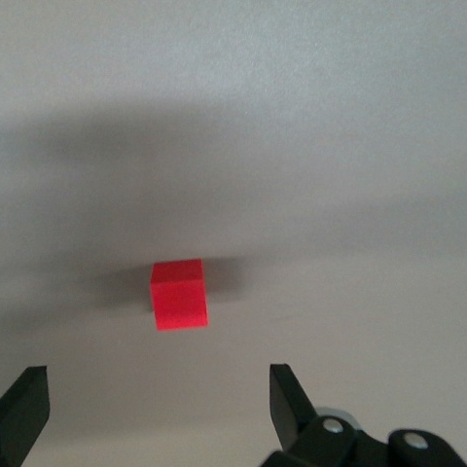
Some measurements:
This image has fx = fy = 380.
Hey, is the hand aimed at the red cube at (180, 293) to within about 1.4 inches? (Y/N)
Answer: Y.
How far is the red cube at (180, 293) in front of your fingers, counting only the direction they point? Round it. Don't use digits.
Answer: Three inches.
